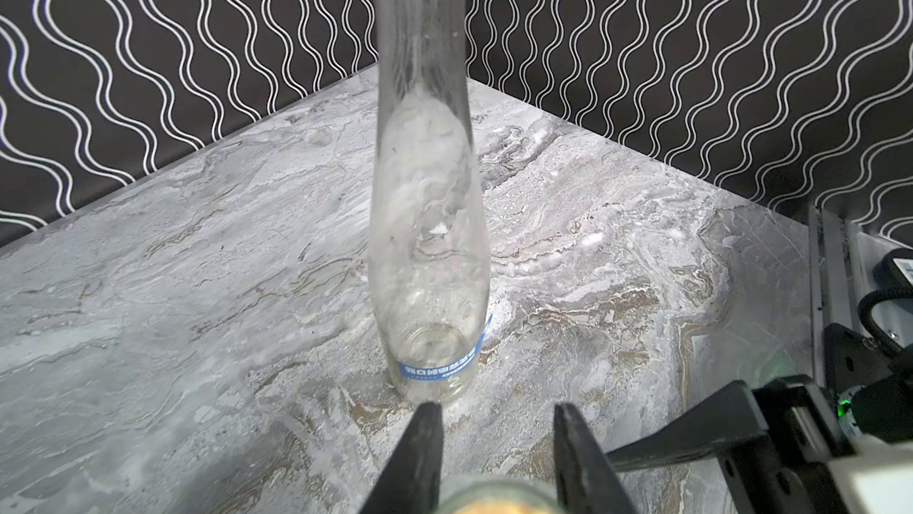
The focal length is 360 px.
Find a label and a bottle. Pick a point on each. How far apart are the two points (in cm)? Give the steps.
Label: at (441, 373), depth ≈ 23.9 cm
Bottle: at (430, 242), depth ≈ 17.1 cm
Gap in the image plane ≈ 8.5 cm
Depth gap = 23.9 - 17.1 = 6.8 cm
Distance = sqrt(gap in the image plane^2 + depth gap^2) = sqrt(8.5^2 + 6.8^2) = 10.9 cm
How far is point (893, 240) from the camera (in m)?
0.49
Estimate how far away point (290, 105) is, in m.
0.56
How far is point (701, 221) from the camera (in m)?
0.48
